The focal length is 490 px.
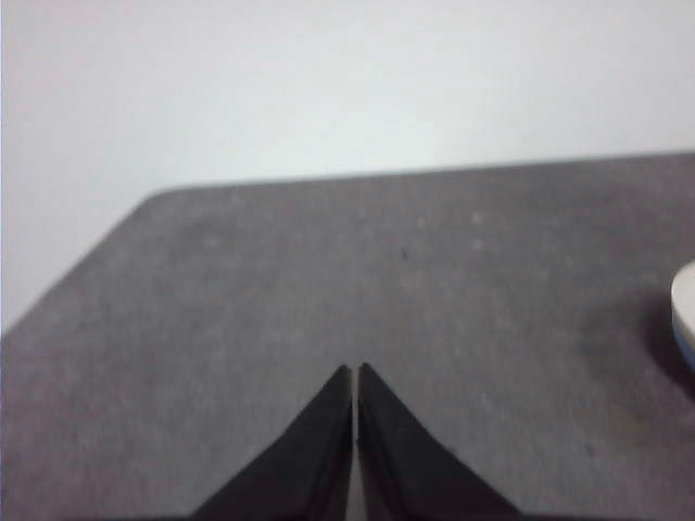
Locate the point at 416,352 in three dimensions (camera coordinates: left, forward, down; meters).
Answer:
(-0.044, 0.354, 0.065)

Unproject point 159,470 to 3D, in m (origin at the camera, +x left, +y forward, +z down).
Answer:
(0.110, 0.277, 0.117)

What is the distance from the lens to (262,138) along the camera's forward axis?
704 millimetres

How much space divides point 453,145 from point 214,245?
377 mm

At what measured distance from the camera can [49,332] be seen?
1.341ft

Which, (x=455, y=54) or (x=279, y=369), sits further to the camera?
(x=455, y=54)

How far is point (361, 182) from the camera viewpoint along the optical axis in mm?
699

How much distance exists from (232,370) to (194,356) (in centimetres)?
3.7

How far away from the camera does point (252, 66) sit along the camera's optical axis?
0.664 metres

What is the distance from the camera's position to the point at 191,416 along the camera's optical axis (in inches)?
12.30

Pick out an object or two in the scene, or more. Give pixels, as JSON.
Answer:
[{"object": "white plate", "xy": [684, 300]}]

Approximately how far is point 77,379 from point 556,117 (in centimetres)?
66.2

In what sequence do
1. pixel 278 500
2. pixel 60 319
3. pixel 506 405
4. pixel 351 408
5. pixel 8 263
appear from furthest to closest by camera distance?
pixel 8 263 > pixel 60 319 > pixel 506 405 > pixel 351 408 > pixel 278 500

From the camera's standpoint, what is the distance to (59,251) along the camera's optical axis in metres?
0.757

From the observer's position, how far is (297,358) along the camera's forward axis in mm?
356

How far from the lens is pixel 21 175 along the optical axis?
70.9cm

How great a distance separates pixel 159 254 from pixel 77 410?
230 millimetres

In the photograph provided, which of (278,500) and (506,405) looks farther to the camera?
(506,405)
